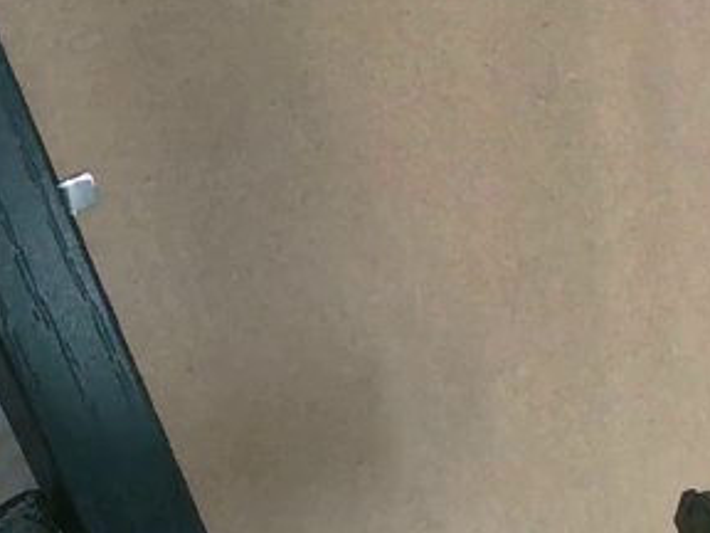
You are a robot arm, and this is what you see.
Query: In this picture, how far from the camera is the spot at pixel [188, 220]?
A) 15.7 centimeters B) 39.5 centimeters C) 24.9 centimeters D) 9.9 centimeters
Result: A) 15.7 centimeters
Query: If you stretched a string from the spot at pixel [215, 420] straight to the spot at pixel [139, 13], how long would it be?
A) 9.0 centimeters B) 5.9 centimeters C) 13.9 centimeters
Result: B) 5.9 centimeters
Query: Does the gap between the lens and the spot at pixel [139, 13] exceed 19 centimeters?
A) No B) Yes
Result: A) No
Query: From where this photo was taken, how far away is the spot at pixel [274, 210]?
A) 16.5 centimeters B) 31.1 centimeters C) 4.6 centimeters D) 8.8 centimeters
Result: A) 16.5 centimeters
